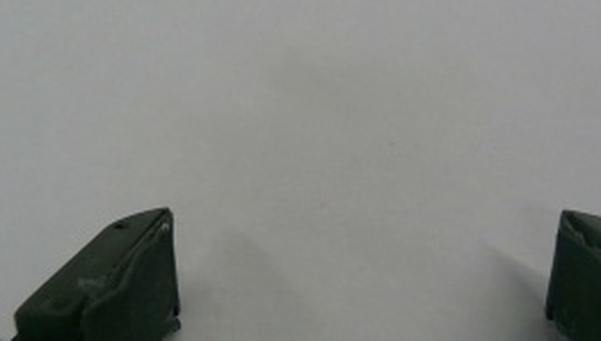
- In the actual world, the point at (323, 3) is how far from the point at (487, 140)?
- About 67 mm.
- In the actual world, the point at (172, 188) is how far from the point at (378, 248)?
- About 50 mm.
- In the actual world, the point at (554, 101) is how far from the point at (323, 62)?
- About 65 mm.
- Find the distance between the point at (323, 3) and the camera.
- About 157 mm.
